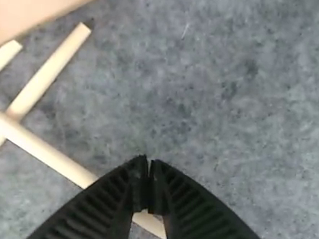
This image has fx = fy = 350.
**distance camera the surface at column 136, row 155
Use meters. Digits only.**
0.129

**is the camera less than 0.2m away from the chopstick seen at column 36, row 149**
yes

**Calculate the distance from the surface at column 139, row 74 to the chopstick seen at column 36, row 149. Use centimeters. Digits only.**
4.4

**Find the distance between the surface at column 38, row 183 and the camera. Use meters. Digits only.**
0.128

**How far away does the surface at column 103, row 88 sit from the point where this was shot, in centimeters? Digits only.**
12.3

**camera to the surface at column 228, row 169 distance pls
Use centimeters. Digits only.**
13.3

